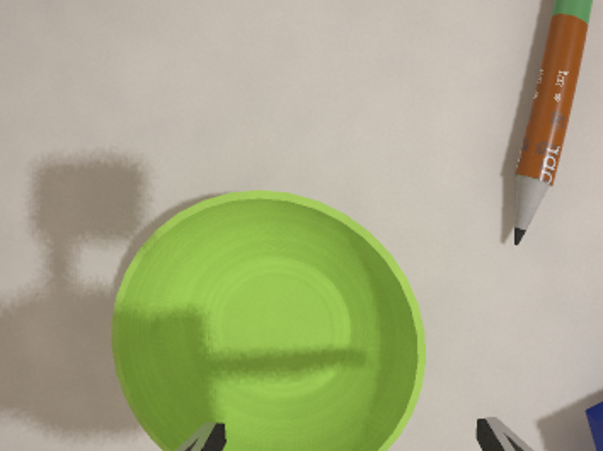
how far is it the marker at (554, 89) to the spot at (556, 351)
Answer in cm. ~12.1 cm
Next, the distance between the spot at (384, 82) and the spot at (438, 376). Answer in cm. Just about 13.6 cm.
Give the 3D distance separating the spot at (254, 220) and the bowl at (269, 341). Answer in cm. ~5.9 cm
